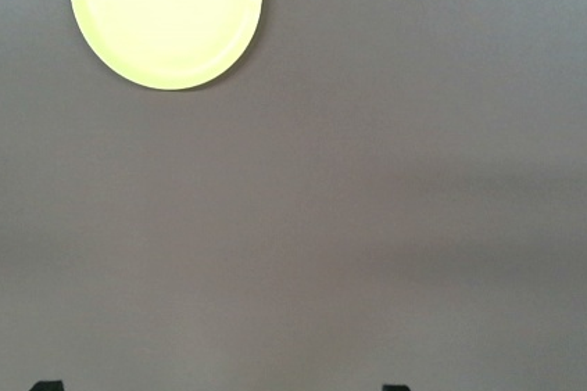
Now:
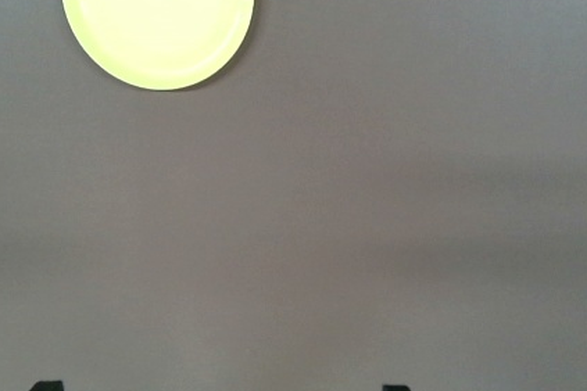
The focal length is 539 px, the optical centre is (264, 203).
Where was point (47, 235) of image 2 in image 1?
[52, 232]
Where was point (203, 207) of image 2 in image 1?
[207, 207]
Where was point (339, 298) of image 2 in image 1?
[342, 299]
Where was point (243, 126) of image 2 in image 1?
[249, 127]
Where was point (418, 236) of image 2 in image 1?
[421, 238]
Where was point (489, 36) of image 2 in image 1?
[495, 40]
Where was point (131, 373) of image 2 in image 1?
[133, 372]
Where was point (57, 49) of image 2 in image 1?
[64, 47]
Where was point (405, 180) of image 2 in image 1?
[410, 183]
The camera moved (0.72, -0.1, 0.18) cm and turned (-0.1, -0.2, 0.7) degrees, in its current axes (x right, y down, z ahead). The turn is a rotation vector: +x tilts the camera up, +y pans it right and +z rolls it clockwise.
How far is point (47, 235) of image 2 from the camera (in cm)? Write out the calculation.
Match in image 1: (52, 232)
Lens distortion: small
Without the rotation = (52, 232) rotated by (0.1, 0.2, -0.7) degrees = (55, 234)
Disparity in x = 55 − 47 = 8 px, too small to triangulate
Estimated depth ≈ 61.0 cm
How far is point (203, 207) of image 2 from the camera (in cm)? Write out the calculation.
Match in image 1: (207, 207)
Lens distortion: small
Without the rotation = (207, 207) rotated by (0.1, 0.2, -0.7) degrees = (209, 207)
Disparity in x = 209 − 203 = 6 px, too small to triangulate
Estimated depth ≈ 59.7 cm
